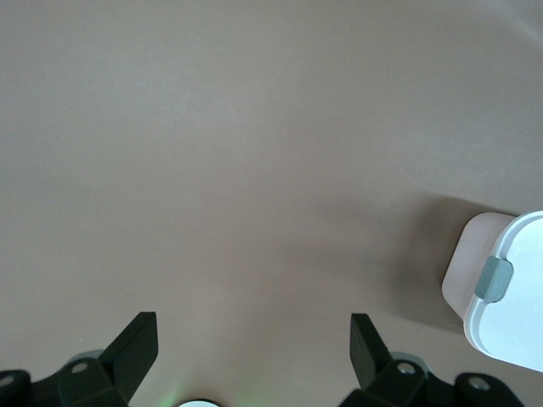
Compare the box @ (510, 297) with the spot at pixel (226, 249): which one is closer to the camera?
box @ (510, 297)
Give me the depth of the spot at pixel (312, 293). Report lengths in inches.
25.4
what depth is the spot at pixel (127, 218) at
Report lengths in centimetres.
62.1
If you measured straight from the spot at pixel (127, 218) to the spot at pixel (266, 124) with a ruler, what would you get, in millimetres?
316
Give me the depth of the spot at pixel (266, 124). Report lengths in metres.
0.589
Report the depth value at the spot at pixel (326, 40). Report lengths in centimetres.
56.4
